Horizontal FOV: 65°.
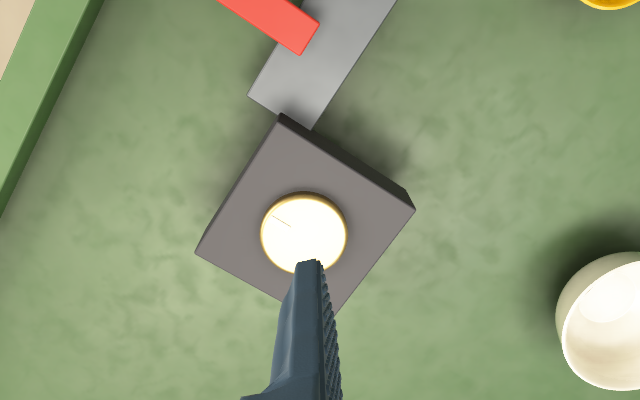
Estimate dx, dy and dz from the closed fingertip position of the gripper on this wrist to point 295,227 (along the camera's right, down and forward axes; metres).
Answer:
(-0.023, -0.017, 0.189)

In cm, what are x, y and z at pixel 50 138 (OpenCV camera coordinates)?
(-24.0, -5.5, 44.7)

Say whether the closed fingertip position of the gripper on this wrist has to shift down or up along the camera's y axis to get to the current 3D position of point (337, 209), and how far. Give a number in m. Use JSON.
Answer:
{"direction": "up", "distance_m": 0.031}

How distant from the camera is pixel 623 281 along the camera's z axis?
499 mm

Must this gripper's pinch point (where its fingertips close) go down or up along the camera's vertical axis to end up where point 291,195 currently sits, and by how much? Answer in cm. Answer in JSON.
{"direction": "up", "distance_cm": 4.2}

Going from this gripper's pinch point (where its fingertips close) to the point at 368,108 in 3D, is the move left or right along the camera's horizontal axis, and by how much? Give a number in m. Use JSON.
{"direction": "right", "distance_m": 0.039}

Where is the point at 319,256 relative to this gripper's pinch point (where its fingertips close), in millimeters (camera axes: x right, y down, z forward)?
(-5, 7, 197)

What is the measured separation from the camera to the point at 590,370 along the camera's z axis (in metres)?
0.486

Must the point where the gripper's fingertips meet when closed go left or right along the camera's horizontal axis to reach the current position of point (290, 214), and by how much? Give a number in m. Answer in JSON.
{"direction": "left", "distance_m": 0.027}

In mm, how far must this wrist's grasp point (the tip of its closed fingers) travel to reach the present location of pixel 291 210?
188

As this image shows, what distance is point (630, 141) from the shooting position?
45.7 centimetres

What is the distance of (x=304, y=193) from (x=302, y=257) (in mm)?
52

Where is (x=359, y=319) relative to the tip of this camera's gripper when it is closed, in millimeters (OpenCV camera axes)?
(37, 85, 318)

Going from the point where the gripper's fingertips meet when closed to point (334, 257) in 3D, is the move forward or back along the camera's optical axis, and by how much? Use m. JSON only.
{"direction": "forward", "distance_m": 0.198}

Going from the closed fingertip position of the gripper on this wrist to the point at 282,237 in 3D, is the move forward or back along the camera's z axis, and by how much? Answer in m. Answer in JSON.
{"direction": "forward", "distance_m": 0.191}

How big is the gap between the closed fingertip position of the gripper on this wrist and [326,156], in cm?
19.3

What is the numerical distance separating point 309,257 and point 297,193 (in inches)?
2.09

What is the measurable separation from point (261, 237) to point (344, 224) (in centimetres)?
6.5

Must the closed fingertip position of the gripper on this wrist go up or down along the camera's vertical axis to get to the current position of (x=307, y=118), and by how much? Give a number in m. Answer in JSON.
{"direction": "up", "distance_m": 0.104}

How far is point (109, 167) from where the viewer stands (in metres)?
0.458
